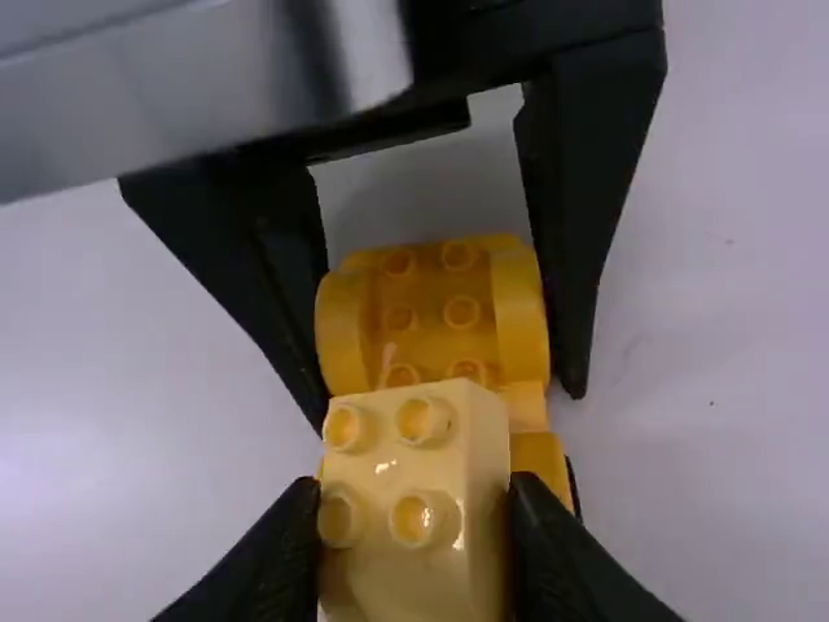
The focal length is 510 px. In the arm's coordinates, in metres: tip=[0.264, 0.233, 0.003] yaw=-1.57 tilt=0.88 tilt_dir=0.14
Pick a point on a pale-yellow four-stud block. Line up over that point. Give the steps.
Pale-yellow four-stud block: at (434, 446)
Where the gripper would land: (419, 503)
Error right in the image ≈ 0.004 m
Error up in the image ≈ 0.009 m
Image right, in the arm's axes = (cos(yaw), sin(yaw)) = (cos(-1.57), sin(-1.57)) = (0.001, -1.000)
Image up, in the arm's axes = (-sin(yaw), cos(yaw)) = (1.000, 0.001)
Move = error right × image right + error up × image up = 0.004 × (0.001, -1.000) + 0.009 × (1.000, 0.001) = (0.009, -0.004) m
Target = tip + move = (0.264, 0.233) + (0.009, -0.004) = (0.273, 0.229) m
Length of the move = √(0.009² + (-0.004)²) = 0.010 m
Already lined up (within 0.02 m)? 0.010 < 0.02, so yes
